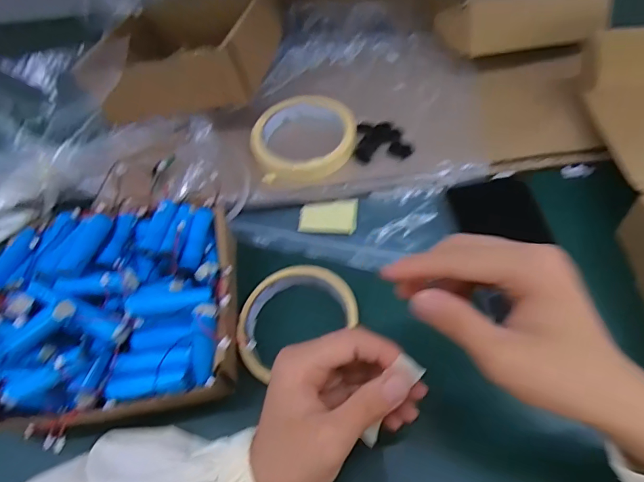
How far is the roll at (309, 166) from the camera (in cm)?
41.7
